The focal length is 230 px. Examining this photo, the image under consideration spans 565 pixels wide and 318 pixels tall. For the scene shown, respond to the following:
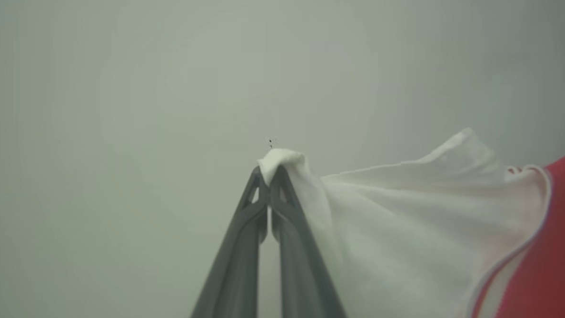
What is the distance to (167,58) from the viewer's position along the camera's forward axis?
41.7cm

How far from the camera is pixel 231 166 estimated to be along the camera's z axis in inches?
17.28

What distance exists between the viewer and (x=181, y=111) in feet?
1.386

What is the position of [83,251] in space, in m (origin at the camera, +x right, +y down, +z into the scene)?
(-0.339, 0.158, 0.379)

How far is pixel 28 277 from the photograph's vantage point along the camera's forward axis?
0.356 m

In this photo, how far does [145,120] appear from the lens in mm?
410

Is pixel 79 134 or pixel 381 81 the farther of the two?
pixel 381 81

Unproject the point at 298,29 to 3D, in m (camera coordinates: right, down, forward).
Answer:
(0.032, -0.260, 0.461)

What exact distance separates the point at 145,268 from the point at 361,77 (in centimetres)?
54.9

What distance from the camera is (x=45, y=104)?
0.374m

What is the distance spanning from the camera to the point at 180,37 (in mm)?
420

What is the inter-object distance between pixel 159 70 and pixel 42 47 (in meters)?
0.200

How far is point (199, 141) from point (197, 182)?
3.02 inches

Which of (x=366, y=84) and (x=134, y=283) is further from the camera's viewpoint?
(x=366, y=84)

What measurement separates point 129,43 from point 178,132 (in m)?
0.182

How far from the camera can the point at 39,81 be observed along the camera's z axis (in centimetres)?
37.2

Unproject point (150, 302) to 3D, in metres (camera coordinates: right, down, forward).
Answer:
(-0.228, 0.248, 0.392)

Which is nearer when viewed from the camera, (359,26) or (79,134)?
(79,134)

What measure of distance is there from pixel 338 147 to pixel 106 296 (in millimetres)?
497

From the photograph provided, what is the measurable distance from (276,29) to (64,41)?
15.05 inches

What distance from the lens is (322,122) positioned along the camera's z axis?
47.6 cm
